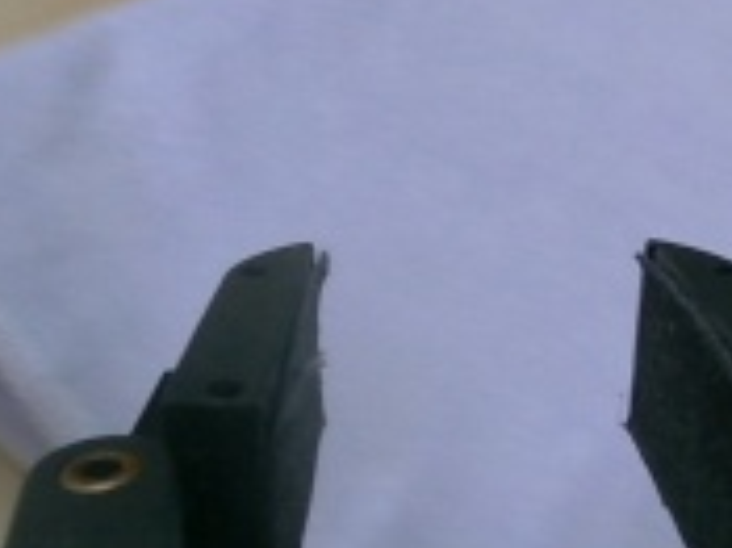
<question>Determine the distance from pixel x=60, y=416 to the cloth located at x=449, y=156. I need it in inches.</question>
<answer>about 5.6 inches</answer>
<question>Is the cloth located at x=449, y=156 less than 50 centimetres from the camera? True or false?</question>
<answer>true</answer>
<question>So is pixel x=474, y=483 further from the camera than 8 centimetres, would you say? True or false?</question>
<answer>true</answer>
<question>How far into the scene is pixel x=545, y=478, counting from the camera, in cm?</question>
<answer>about 20.2 centimetres</answer>
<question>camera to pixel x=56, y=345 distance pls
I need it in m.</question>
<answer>about 0.195 metres</answer>
